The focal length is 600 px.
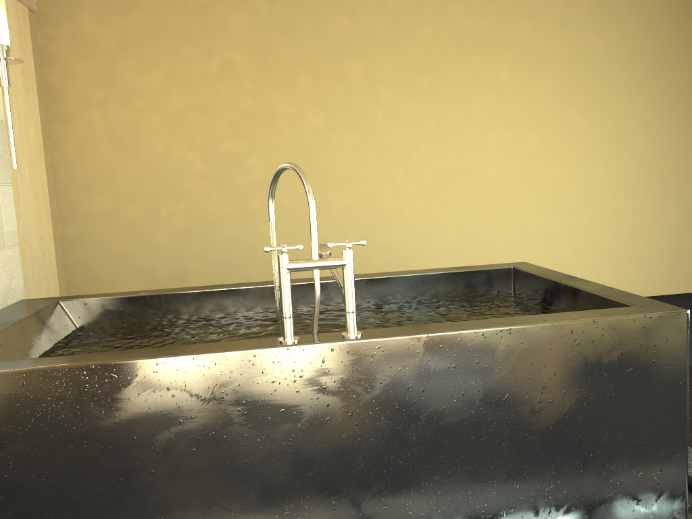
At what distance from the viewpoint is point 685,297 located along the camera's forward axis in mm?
5160

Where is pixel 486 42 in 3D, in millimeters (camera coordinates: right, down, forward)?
(1145, -1692, 4870)

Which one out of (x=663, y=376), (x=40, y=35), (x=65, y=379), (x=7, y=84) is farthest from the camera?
(x=40, y=35)

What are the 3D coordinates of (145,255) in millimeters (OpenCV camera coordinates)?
(-1573, 37, 4705)

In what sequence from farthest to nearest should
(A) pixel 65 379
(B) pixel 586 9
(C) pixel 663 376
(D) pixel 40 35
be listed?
1. (B) pixel 586 9
2. (D) pixel 40 35
3. (C) pixel 663 376
4. (A) pixel 65 379

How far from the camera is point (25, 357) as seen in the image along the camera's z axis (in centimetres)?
190

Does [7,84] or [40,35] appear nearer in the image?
[7,84]

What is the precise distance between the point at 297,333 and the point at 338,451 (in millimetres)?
607

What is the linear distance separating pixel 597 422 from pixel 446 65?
149 inches

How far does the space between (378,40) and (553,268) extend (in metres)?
2.41

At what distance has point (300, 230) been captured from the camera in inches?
190

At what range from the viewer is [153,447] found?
4.87 feet

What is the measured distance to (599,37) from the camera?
4.99 m

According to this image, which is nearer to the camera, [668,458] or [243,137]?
[668,458]

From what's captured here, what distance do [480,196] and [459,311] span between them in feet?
9.45

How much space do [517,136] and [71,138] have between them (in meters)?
3.53

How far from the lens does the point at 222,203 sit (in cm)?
474

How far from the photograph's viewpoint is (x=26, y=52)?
4161 millimetres

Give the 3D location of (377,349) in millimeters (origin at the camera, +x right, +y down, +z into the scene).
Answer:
(80, 254, 1530)

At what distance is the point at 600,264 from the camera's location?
520 cm

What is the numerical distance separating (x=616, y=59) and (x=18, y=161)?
4.66m

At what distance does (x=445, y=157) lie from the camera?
493 centimetres

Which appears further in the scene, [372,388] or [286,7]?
[286,7]
